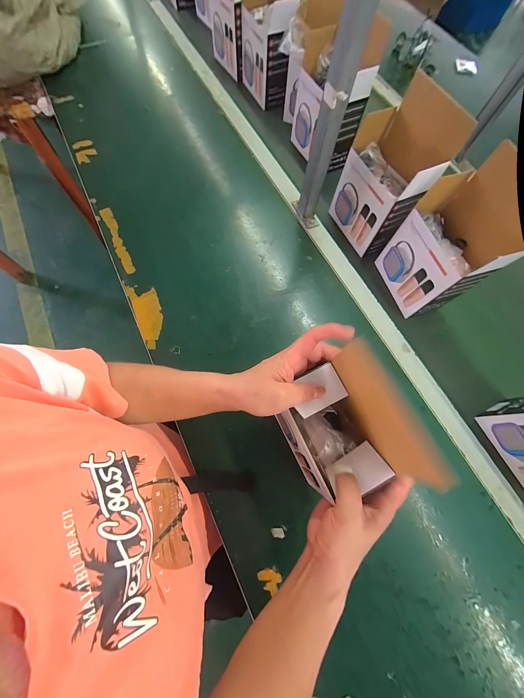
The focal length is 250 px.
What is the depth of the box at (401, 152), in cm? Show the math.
Edges: (446, 92), (338, 227)
Actual span ≈ 31.4 cm
Span in pixels = √((446 − 338)² + (227 − 92)²) = 173 px
Depth = focal length × actual span / span in pixels = 250 × 31.4 / 173 = 45.4 cm
